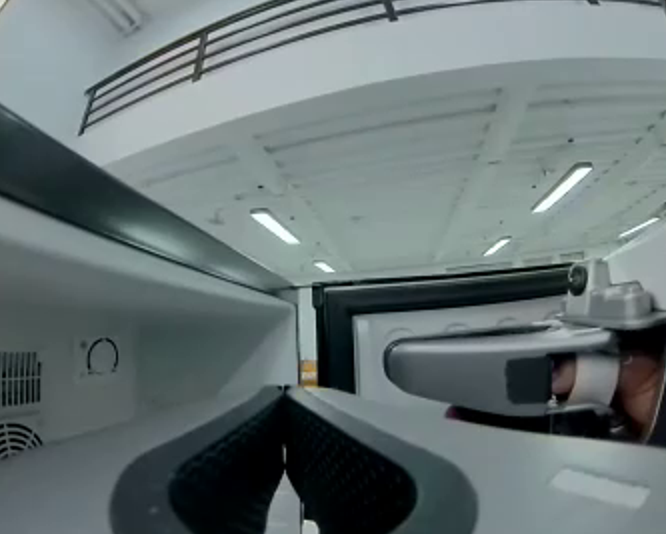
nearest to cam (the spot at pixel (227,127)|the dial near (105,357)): dial near (105,357)
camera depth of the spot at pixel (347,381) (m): 0.30
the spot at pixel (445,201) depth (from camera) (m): 3.47
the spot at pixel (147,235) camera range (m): 0.10
